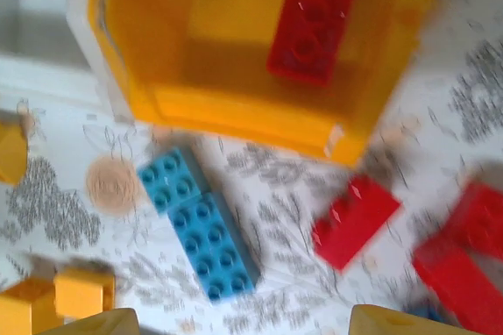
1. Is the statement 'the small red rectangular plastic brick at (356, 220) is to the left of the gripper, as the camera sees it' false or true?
False
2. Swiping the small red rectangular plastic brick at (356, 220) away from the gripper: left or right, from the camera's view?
Right
